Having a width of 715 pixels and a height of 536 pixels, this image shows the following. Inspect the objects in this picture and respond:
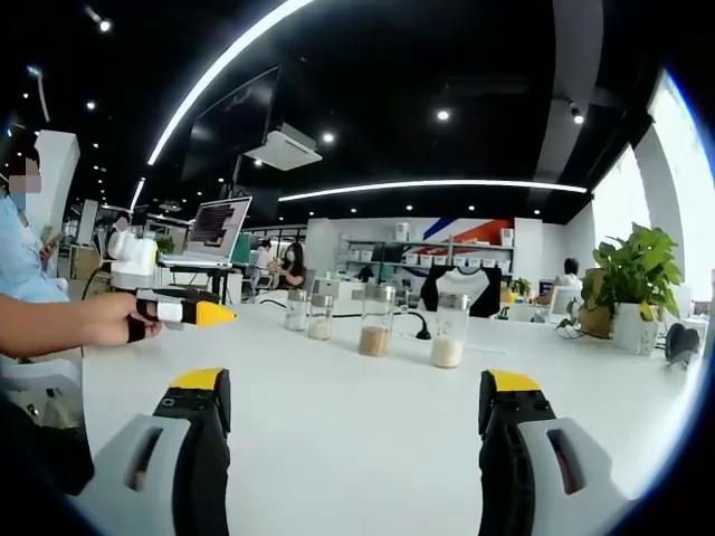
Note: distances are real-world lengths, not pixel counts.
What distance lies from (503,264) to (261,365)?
501.6cm

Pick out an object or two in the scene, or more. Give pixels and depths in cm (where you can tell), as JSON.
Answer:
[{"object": "laptop", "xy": [218, 229], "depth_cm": 73.9}, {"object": "potted plant", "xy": [635, 280]}]

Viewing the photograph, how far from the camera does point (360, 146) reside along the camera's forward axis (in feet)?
11.140

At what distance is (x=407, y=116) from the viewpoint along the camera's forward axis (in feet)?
8.291

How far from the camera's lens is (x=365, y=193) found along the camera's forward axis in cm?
520.2

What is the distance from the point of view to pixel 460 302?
0.336 metres

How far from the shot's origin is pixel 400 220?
5.574 metres

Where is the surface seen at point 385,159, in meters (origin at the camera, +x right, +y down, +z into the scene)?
(0.519, -1.839, 3.693)

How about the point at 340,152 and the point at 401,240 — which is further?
the point at 401,240

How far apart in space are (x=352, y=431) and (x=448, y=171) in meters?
4.327

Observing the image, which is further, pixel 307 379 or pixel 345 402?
pixel 307 379

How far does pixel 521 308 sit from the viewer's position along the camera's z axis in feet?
7.080

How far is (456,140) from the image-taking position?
2785 mm

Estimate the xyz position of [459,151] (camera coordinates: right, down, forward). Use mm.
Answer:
(1584, -1763, 3023)

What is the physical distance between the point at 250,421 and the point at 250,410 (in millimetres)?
18

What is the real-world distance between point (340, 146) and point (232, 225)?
3273mm

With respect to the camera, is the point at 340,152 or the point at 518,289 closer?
the point at 518,289

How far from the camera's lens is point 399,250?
157.25 inches
